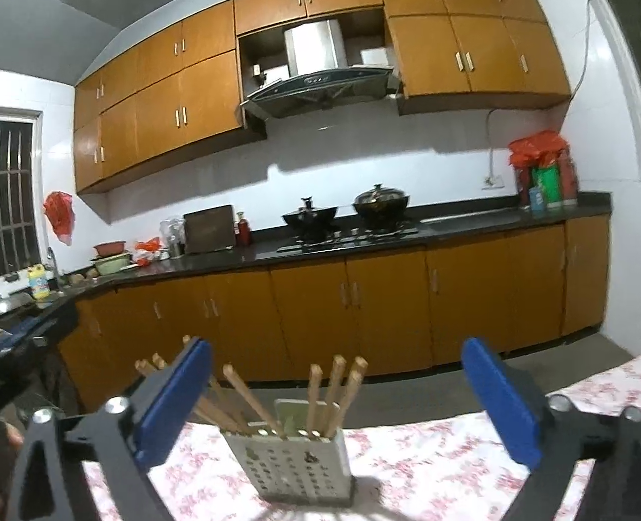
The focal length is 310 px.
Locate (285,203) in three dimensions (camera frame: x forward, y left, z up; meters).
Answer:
(2.030, 0.233, 0.381)

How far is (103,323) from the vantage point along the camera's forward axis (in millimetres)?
1576

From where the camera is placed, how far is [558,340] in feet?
4.594

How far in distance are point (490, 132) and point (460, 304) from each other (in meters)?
1.201

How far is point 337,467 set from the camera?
28.4 cm

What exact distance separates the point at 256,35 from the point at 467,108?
143.5 cm

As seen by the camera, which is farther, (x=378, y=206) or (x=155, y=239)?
(x=155, y=239)

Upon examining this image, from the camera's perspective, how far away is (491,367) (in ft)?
0.287

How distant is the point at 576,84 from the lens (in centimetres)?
114.2

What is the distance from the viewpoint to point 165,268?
176.9 centimetres

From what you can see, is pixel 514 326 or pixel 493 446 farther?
pixel 514 326

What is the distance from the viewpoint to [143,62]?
5.258ft

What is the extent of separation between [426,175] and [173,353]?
1.980 meters

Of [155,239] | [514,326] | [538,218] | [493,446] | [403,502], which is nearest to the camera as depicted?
[403,502]

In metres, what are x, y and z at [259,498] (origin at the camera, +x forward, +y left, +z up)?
(0.328, 0.089, -0.328)

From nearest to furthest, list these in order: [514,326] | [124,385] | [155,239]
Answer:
[514,326] < [124,385] < [155,239]

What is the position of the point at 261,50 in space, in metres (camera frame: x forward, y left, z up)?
(1.719, 0.420, 1.413)

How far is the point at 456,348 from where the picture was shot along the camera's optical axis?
1460 millimetres

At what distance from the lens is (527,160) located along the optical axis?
1.528 m

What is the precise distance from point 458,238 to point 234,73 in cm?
155.4

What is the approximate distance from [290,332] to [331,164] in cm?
108.2

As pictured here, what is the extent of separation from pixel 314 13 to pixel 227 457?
2.028 m

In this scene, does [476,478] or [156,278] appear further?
[156,278]
